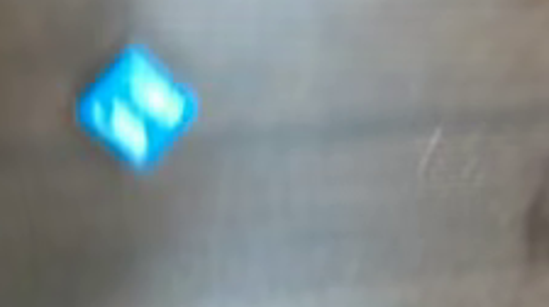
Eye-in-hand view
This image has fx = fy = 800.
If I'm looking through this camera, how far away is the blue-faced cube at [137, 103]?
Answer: Depth: 25.7 cm.
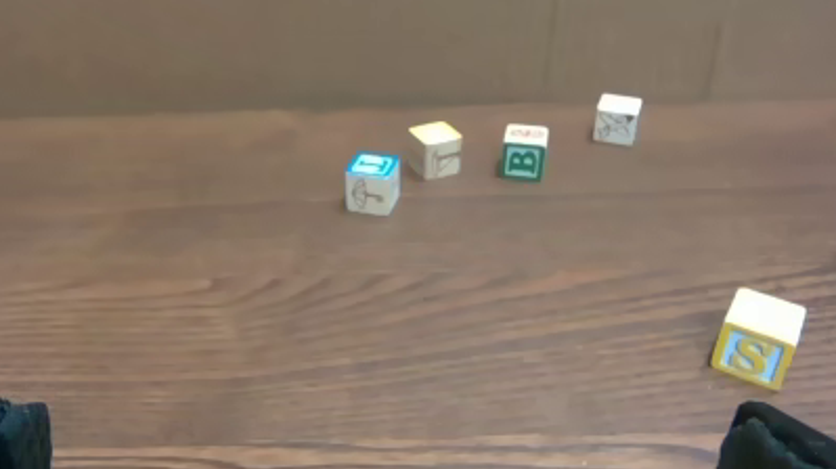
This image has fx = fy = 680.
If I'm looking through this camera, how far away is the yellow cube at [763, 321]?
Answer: Depth: 31.4 cm.
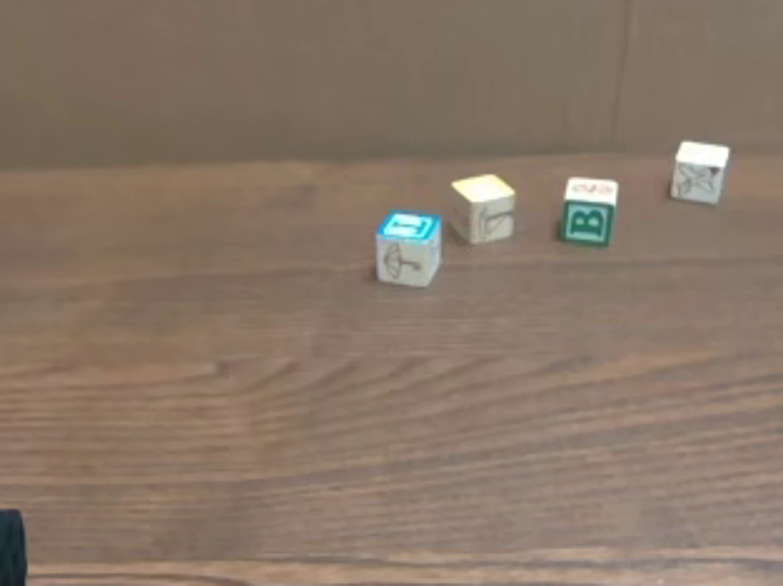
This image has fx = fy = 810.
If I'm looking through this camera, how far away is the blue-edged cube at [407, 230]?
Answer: Depth: 45.3 cm.
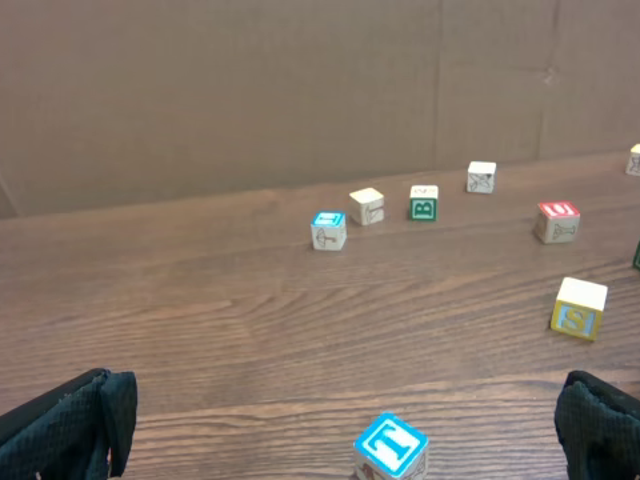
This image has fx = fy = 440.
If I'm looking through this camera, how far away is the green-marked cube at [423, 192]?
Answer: Depth: 49.4 cm.
